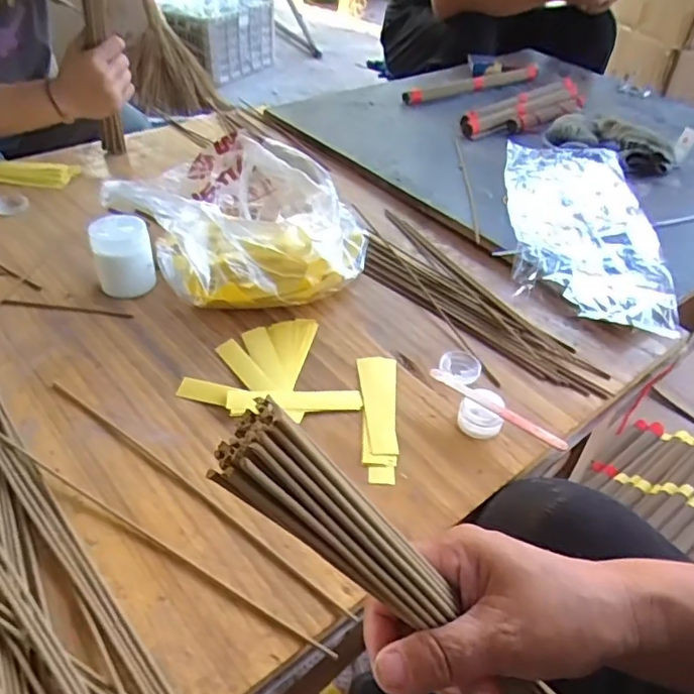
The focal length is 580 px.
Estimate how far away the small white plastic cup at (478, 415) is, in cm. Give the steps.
Opposite edges: (480, 388), (480, 439)
Actual span ≈ 4.3 cm
Span in pixels = 439 − 388 = 51 px
Distance from the camera = focal length × actual span ÷ span in pixels = 580 × 4.3 ÷ 51 = 48.9 cm
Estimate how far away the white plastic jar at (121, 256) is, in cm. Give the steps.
Opposite edges: (121, 214), (121, 298)
Actual span ≈ 8.4 cm
Span in pixels = 298 − 214 = 84 px
Distance from the camera = focal length × actual span ÷ span in pixels = 580 × 8.4 ÷ 84 = 58.0 cm
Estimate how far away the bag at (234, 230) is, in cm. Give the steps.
Opposite edges: (102, 205), (346, 205)
Actual span ≈ 26.7 cm
Span in pixels = 346 − 102 = 244 px
Distance from the camera = focal length × actual span ÷ span in pixels = 580 × 26.7 ÷ 244 = 63.5 cm
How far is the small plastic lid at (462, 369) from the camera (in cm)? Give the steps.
Opposite edges: (442, 354), (479, 377)
Actual span ≈ 4.0 cm
Span in pixels = √((479 − 442)² + (377 − 354)²) = 44 px
Distance from the camera = focal length × actual span ÷ span in pixels = 580 × 4.0 ÷ 44 = 52.7 cm
